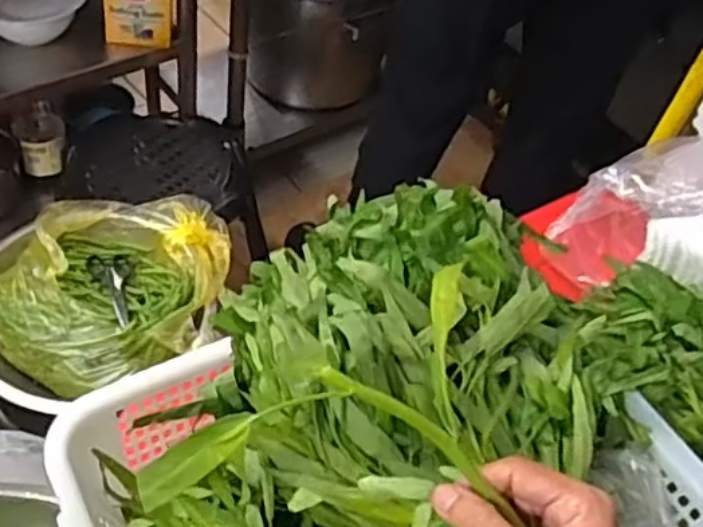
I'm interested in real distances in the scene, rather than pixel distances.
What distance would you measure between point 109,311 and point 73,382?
121mm

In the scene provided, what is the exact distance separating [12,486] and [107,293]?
37.2 cm

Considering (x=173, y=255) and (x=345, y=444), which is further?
(x=173, y=255)

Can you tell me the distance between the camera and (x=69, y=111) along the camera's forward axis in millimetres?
1572

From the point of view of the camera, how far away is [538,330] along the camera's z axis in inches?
25.62

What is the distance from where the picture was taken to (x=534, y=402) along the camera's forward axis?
605 millimetres

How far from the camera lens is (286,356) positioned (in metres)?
0.543

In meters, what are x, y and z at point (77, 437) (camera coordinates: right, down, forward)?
(-0.207, 0.131, 0.565)

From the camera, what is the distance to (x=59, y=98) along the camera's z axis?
1.553 metres

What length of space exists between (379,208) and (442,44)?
0.686 meters

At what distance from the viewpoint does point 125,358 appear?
3.123 ft

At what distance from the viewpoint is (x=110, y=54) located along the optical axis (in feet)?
4.557

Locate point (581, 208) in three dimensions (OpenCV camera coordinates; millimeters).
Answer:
(247, -58, 919)

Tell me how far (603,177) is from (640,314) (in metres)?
0.209

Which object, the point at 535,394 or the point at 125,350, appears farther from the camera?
the point at 125,350

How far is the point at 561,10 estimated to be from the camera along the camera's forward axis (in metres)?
1.391

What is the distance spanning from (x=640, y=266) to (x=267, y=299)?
1.258ft

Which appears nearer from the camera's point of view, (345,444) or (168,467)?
(168,467)

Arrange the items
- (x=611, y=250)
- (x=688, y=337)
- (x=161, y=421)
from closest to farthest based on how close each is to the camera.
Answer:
1. (x=161, y=421)
2. (x=688, y=337)
3. (x=611, y=250)

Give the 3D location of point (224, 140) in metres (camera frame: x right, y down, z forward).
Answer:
(-0.230, -0.216, 1.389)

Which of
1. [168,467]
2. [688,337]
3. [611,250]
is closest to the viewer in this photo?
[168,467]

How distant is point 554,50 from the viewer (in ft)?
4.776

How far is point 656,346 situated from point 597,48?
2.667ft
